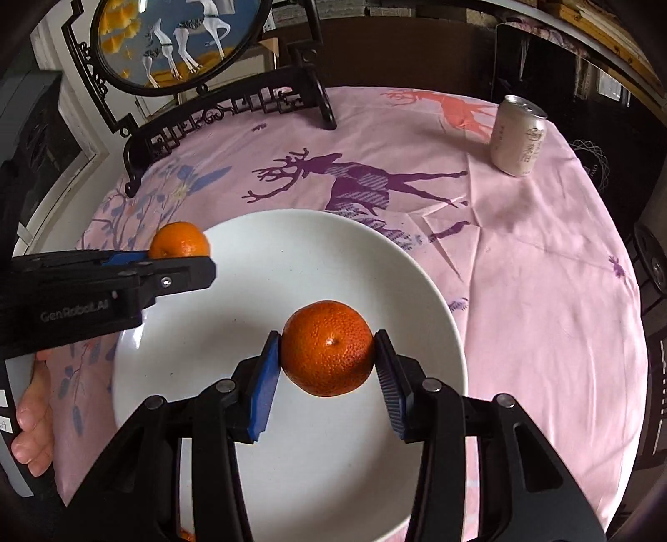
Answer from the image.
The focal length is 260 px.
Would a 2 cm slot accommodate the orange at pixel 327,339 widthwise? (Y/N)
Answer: N.
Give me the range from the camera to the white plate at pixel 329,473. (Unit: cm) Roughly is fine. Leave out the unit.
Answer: 12
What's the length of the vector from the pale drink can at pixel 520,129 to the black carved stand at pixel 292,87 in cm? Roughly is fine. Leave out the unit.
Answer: 33
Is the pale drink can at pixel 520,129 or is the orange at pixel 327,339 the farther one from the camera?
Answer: pale drink can
